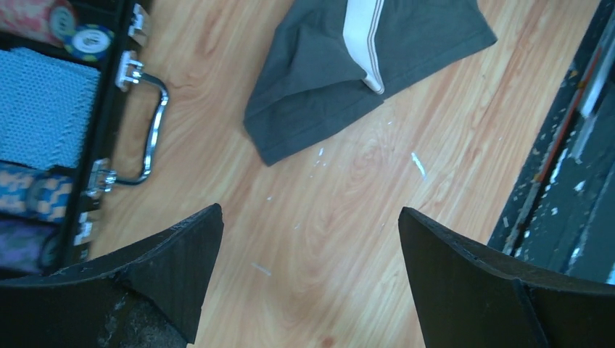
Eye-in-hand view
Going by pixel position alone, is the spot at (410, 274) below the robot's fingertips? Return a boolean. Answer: True.
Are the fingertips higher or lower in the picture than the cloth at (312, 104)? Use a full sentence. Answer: The fingertips are lower in the picture.
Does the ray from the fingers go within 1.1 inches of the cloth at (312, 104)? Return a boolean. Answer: false
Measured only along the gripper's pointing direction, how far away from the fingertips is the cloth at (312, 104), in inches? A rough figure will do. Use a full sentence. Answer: Measured along the approach axis, the fingertips are short of the cloth at (312, 104) by 7 inches.
